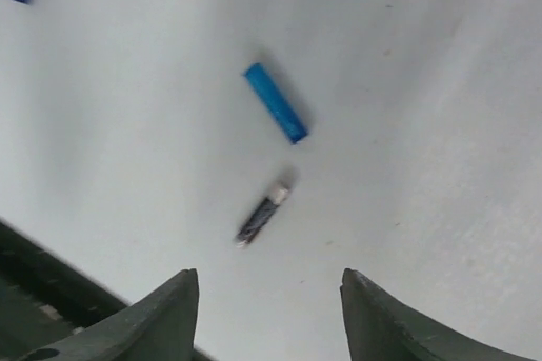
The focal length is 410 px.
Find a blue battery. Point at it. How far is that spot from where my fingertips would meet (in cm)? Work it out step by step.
Where the fingertips would meet: pixel (268, 279), depth ~ 14.9 cm
Blue battery: pixel (263, 85), depth ~ 19.8 cm
Forward = object depth - fingertip depth = 19.8 - 14.9 = 4.9 cm
Right of the fingertips ~ -0.3 cm
Down from the fingertips ~ -8.8 cm
Distance = sqrt(forward**2 + right**2 + down**2) = sqrt(4.9**2 + (-0.3)**2 + (-8.8)**2) = 10.1 cm
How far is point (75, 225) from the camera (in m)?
0.265
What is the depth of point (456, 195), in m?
0.194
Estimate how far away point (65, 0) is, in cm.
22.5
